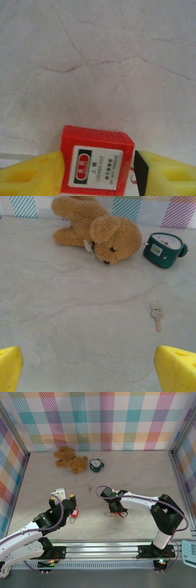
> remaining TCP advance to the key at (157, 315)?
20.4 centimeters
> Where's the key at (157, 315) relative to the claw, left or right?
right
